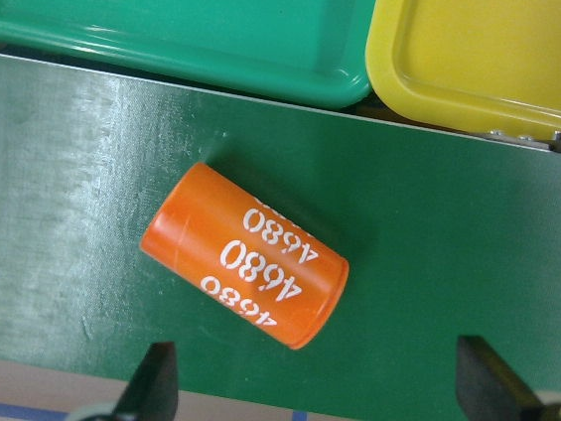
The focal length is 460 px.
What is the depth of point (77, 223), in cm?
22.1
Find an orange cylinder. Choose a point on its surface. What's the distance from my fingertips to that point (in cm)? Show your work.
Where the fingertips would meet: pixel (313, 349), depth ~ 16.0 cm
Orange cylinder: pixel (211, 232), depth ~ 18.5 cm
Ahead = object depth - fingertip depth = 18.5 - 16.0 = 2.5 cm
Right of the fingertips ~ -3.9 cm
Down from the fingertips ~ -3.8 cm
Total distance = sqrt(ahead**2 + right**2 + down**2) = sqrt(2.5**2 + (-3.9)**2 + (-3.8)**2) = 6.0 cm
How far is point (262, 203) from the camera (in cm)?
21.9
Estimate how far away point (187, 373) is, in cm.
22.8
